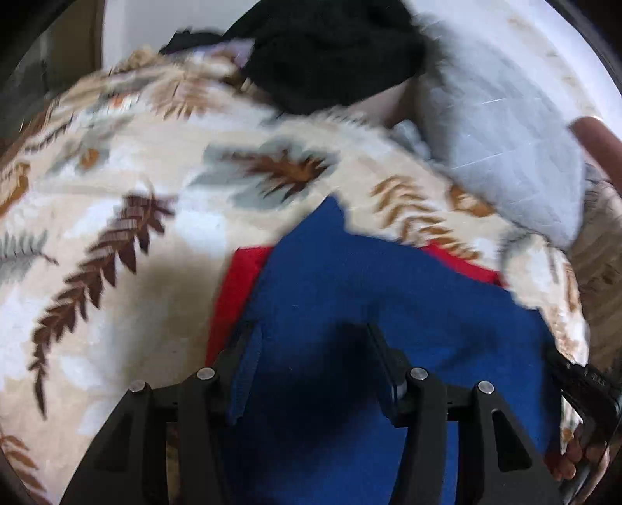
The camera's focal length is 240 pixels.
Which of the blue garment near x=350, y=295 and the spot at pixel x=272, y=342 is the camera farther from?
It would be the blue garment near x=350, y=295.
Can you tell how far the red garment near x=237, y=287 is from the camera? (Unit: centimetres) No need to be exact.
14 centimetres, roughly.
